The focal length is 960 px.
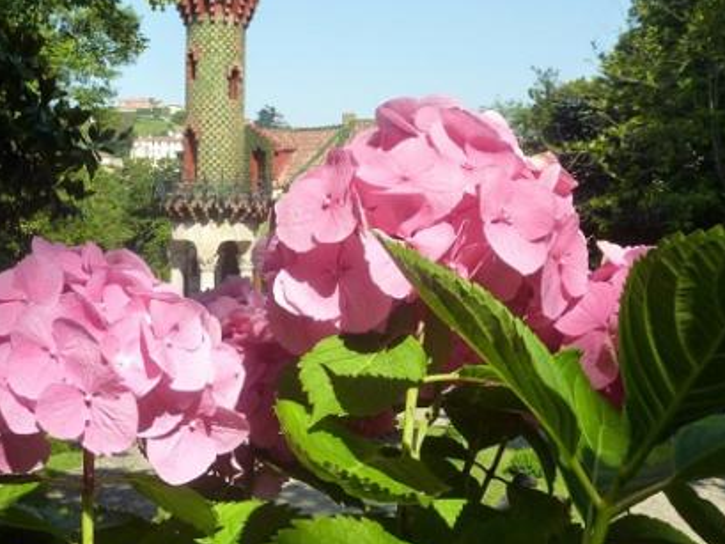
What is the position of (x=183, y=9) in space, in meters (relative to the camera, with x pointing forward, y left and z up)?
(31.85, 6.07, 8.91)

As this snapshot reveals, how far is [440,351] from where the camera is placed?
3.64ft

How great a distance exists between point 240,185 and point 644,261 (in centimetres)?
3214

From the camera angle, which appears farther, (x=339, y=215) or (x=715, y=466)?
(x=339, y=215)

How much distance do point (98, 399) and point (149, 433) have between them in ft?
0.22

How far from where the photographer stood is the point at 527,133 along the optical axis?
27.9 meters

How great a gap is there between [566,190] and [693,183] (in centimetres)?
2180

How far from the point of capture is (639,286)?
0.80 m

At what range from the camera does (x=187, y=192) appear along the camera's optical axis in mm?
32232

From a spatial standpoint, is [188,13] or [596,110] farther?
[188,13]

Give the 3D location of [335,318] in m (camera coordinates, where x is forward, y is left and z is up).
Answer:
(1.08, 0.03, -0.05)

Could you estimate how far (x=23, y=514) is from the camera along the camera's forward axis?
3.46 feet

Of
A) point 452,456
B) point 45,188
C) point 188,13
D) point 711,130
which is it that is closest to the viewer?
point 452,456

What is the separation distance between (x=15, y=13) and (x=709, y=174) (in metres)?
15.3

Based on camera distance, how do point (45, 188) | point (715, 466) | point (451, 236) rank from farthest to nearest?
point (45, 188), point (451, 236), point (715, 466)

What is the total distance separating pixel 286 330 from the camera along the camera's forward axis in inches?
44.7

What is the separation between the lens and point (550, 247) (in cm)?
111

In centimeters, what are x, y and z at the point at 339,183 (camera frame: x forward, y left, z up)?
(109, 3, 10)

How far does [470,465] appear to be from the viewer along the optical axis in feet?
3.88

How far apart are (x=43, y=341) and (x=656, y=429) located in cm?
62

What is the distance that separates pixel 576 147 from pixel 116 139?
19261 mm

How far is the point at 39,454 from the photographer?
1048 millimetres

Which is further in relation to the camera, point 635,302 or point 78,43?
point 78,43
